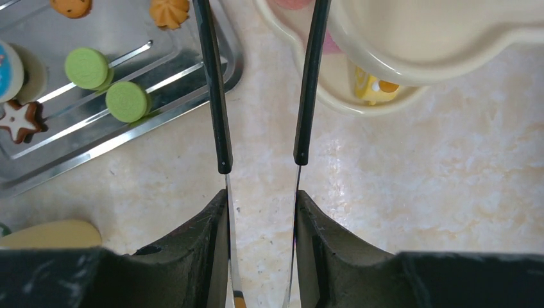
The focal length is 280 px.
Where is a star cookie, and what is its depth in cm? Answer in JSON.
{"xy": [19, 123], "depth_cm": 31.1}
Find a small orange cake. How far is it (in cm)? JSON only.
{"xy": [169, 16], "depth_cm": 29.7}
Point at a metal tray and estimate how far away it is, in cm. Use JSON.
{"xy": [153, 56], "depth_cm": 31.3}
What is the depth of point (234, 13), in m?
0.31
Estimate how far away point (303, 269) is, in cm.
10.6
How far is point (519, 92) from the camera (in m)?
0.31
